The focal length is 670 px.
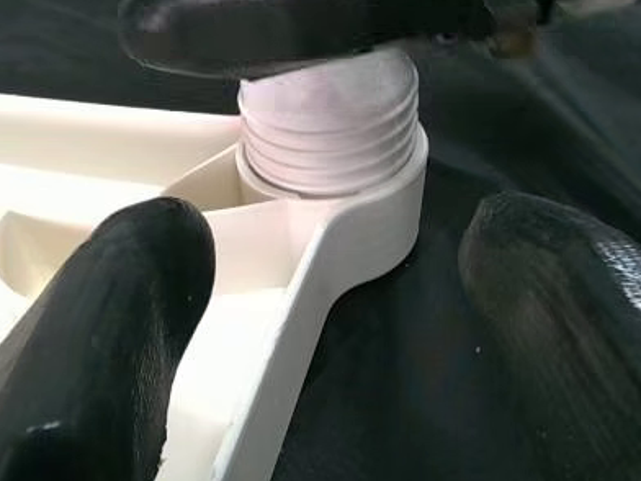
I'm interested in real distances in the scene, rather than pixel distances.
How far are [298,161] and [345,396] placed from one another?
0.06 metres

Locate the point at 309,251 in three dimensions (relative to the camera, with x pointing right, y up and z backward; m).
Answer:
(-0.003, -0.002, -0.165)

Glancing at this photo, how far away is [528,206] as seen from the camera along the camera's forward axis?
89 mm

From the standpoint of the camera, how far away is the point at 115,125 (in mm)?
202

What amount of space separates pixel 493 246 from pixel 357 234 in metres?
0.09

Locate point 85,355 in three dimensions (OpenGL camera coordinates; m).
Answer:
(-0.022, -0.011, -0.062)

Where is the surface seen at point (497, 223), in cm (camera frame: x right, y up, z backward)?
(2.4, 0.2, -9.1)

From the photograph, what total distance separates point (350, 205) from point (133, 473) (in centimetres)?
11.7

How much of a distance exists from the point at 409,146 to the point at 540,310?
0.11m

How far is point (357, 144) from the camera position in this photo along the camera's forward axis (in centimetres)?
16.5

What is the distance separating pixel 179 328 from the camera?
0.273 feet

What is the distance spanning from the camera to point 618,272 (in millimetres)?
71

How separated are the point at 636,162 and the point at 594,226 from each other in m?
0.17

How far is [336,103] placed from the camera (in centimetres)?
15.3

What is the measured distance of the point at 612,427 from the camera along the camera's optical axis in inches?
2.60

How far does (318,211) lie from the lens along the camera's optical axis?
17.3 cm

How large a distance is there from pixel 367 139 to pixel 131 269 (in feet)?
0.33

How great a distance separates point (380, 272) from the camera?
0.20 m
